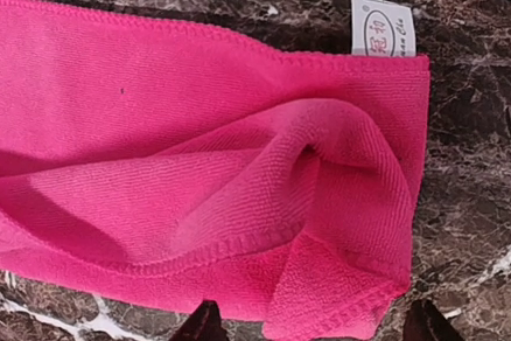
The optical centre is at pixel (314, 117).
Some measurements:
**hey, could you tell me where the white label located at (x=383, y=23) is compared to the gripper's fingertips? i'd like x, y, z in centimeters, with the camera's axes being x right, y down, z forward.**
(2.7, -8.9, 5.9)

